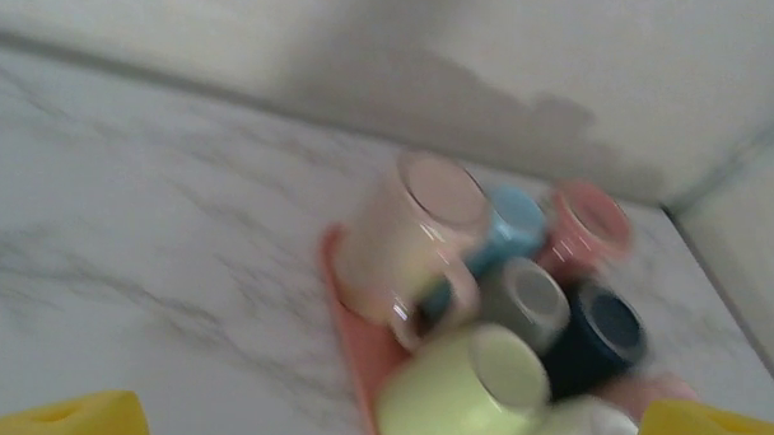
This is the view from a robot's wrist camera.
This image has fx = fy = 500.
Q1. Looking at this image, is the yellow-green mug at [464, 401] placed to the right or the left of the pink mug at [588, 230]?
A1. left

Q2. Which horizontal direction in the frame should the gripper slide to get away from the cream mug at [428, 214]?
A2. left

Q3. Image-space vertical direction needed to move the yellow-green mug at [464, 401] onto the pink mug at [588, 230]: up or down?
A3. up

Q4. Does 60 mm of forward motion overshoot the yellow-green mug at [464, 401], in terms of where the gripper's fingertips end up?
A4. no

